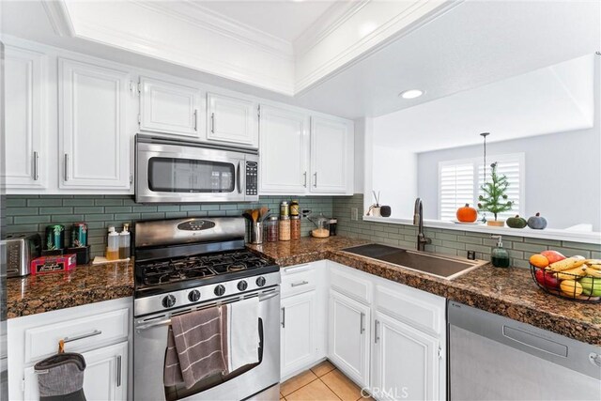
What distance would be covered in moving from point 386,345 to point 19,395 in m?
1.80

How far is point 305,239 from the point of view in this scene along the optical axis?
2.43m

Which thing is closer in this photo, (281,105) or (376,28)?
(376,28)

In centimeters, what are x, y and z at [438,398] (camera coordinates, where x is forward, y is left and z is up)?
(127, -72, -104)

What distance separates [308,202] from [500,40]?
6.35ft

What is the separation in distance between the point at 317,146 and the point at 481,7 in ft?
4.98

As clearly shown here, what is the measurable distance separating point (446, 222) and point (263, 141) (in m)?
1.60

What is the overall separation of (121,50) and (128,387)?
1.80 meters

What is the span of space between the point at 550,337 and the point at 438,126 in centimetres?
369

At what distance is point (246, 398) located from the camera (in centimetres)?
153

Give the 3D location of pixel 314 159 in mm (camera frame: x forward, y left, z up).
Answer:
(2365, -133, 403)

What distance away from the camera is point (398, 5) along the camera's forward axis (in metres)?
1.18

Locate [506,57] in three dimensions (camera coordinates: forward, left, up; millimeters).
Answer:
(1396, -1185, 821)

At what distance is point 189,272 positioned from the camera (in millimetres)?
1481

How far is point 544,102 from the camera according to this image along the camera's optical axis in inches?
114

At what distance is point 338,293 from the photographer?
1.87 meters

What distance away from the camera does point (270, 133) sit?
2100 mm

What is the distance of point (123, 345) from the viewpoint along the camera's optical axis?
1.22m

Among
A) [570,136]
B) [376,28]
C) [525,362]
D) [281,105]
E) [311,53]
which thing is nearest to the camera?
[525,362]

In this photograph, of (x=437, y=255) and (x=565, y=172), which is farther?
(x=565, y=172)

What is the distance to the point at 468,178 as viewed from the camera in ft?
18.6

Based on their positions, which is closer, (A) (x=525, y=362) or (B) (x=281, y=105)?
(A) (x=525, y=362)

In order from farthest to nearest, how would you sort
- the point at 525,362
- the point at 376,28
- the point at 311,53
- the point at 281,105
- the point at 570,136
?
1. the point at 570,136
2. the point at 281,105
3. the point at 311,53
4. the point at 376,28
5. the point at 525,362
